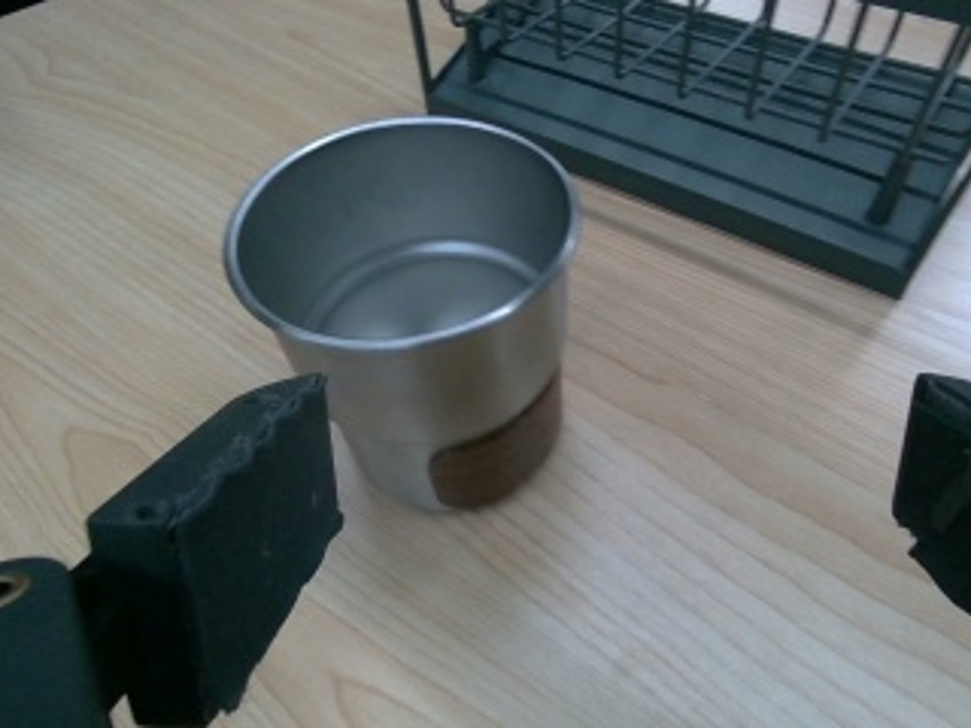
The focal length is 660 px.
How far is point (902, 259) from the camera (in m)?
0.236
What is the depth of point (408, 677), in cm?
16.6
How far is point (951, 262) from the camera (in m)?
0.254
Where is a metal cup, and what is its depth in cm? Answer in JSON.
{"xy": [402, 235], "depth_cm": 19.4}
